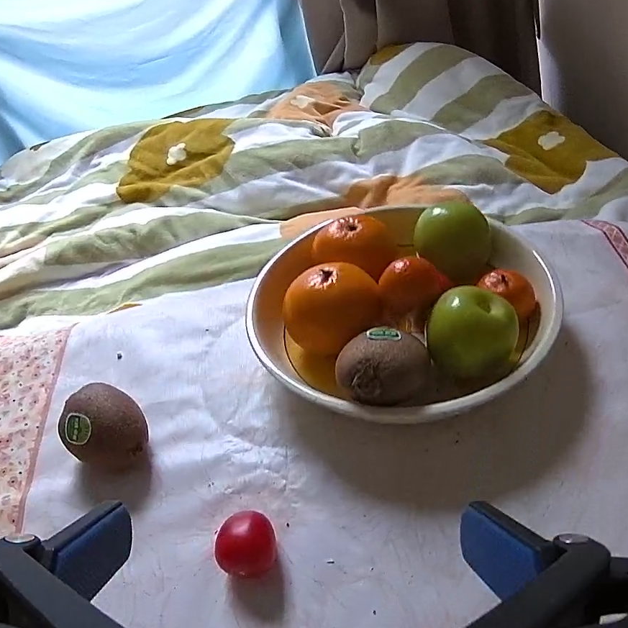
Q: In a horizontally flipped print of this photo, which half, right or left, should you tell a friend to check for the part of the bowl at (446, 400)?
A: left
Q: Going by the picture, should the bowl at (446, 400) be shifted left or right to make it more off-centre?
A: right
